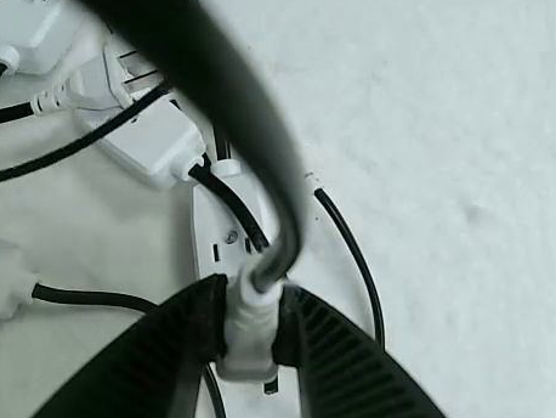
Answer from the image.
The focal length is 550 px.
measured depth of the loose plug @ (151, 135) (cm):
21
measured depth of the white socket @ (219, 232) (cm):
20
measured depth of the surface at (461, 124) (cm):
24
measured depth of the surface at (79, 185) (cm):
23
measured depth of the surface at (497, 383) (cm):
20
measured depth of the surface at (85, 345) (cm):
21
